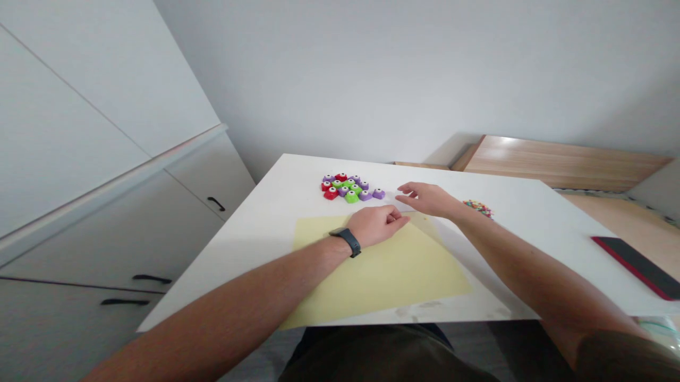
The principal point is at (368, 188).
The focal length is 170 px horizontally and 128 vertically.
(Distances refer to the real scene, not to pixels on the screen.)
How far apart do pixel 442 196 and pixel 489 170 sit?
46.60 inches

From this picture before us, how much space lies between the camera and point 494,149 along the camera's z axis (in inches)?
46.91

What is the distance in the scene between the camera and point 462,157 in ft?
3.495

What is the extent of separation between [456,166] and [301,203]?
3.628 ft

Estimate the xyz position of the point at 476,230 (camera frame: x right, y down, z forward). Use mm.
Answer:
(176, 91, 269)

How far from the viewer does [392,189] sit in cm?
47.1

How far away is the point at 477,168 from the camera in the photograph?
120.0cm

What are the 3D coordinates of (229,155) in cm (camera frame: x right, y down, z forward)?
(-65.7, -20.5, 78.1)

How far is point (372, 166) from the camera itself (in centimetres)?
52.8

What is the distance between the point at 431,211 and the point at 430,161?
36.70 inches

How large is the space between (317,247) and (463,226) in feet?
0.800

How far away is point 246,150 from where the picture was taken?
917mm

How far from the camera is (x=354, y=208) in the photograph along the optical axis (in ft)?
1.329

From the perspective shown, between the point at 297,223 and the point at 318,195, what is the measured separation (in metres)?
0.104

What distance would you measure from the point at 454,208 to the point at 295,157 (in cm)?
48.1

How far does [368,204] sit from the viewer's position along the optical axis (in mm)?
421

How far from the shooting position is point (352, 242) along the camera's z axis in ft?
0.877

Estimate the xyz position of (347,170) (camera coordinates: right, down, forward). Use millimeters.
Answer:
(-62, -70, 497)
